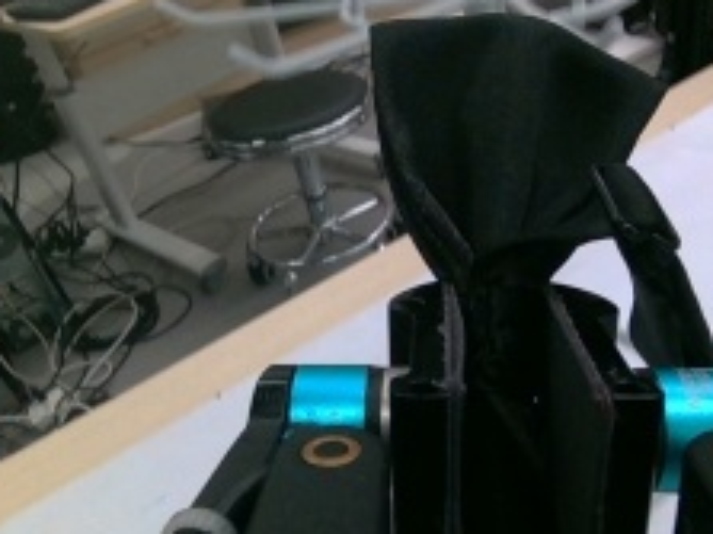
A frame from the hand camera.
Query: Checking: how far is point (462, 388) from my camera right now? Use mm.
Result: It's roughly 84mm from the lens.
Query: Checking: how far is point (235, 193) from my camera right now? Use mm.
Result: It's roughly 2079mm from the lens.
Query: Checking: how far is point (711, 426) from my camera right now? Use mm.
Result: It's roughly 76mm from the lens.
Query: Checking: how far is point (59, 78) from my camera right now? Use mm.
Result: It's roughly 1633mm from the lens.
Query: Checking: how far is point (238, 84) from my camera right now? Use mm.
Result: It's roughly 1955mm from the lens.
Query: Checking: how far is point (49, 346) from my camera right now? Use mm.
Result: It's roughly 1542mm from the lens.
